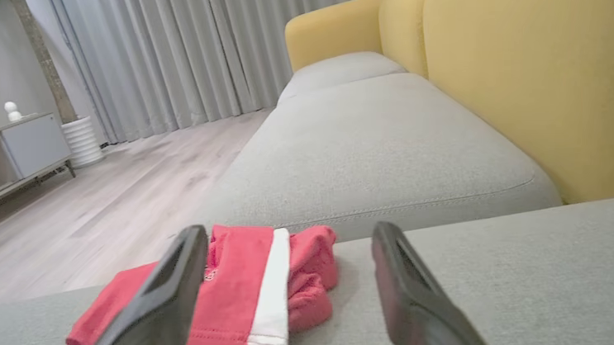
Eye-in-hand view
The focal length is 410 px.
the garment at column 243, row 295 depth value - 26 cm
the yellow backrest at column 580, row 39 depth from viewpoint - 53 cm
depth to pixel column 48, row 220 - 202 cm
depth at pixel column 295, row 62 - 286 cm
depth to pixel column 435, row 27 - 132 cm
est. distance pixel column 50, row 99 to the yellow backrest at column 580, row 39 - 368 cm
